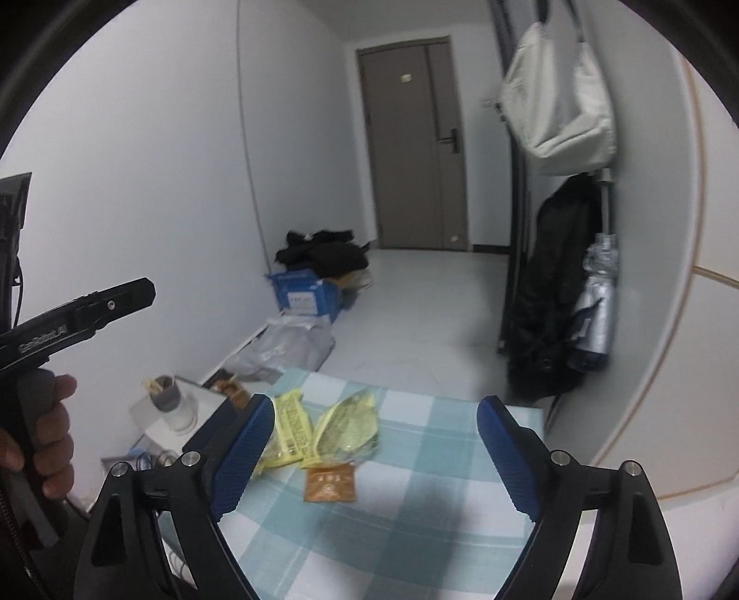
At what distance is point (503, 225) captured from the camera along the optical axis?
201.2cm

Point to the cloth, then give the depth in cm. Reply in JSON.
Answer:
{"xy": [439, 438], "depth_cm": 33.2}

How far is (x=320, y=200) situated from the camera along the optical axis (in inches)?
65.47

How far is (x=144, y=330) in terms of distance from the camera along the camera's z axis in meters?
0.70

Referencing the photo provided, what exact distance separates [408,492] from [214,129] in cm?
129.2

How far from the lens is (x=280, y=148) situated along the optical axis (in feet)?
4.00

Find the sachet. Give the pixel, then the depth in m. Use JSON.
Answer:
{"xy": [330, 483], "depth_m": 0.286}

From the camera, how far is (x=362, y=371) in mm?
1076

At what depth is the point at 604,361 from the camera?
328 millimetres

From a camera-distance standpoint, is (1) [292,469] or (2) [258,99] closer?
(1) [292,469]

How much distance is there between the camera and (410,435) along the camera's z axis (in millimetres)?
340

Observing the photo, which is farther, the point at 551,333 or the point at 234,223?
the point at 234,223

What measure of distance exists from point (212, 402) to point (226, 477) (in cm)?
88.4

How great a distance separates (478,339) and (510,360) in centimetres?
68.4

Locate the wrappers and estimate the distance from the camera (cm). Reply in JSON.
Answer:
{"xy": [289, 431], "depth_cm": 33.7}

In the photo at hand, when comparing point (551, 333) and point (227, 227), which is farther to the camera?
point (227, 227)

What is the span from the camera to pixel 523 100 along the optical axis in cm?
29.3

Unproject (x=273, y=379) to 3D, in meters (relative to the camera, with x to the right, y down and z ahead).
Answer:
(-0.391, 0.223, 0.994)

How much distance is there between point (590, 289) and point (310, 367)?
3.028 ft

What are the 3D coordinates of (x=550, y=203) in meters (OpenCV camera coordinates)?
(0.283, -0.191, 0.377)
